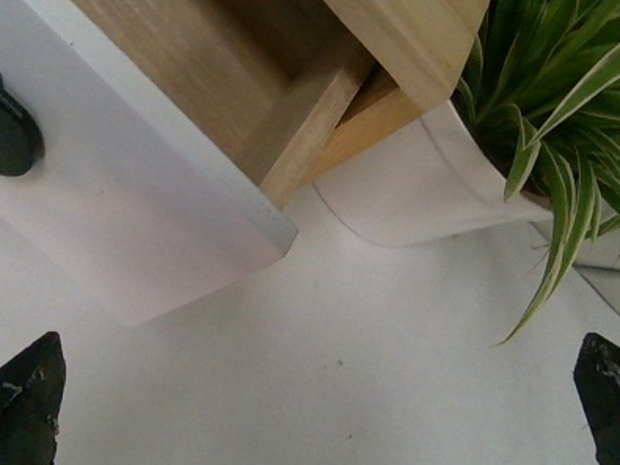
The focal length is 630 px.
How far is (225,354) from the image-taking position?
35.0 centimetres

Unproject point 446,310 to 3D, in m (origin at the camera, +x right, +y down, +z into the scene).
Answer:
(0.105, 0.060, 0.496)

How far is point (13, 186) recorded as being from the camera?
0.159 meters

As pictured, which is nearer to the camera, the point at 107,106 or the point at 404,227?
the point at 107,106

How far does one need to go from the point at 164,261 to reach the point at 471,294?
409 mm

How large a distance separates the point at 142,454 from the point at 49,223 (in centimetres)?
17.5

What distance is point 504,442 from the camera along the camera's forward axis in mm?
489

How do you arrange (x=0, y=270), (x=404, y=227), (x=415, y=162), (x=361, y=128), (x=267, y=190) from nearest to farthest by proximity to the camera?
1. (x=267, y=190)
2. (x=361, y=128)
3. (x=0, y=270)
4. (x=415, y=162)
5. (x=404, y=227)

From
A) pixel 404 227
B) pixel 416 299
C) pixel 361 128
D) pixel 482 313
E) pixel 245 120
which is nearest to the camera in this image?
pixel 361 128

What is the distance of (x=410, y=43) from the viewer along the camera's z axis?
0.171m

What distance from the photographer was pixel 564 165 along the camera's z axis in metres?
0.304

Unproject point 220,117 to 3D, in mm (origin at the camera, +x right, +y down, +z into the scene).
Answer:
(-34, -43, 232)

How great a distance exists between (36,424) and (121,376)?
0.231m

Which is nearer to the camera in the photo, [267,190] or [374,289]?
[267,190]

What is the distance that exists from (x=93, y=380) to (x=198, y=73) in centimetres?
15.9

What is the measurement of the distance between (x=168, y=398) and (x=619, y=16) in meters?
0.281

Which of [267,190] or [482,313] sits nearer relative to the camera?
[267,190]

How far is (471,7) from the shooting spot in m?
0.202

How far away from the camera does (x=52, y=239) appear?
17.1cm

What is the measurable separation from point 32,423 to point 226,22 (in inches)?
7.76

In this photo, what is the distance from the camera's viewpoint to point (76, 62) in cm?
11.9

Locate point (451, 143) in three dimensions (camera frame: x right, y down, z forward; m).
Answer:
(0.075, -0.048, 0.341)

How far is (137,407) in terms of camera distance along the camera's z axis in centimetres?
30.7
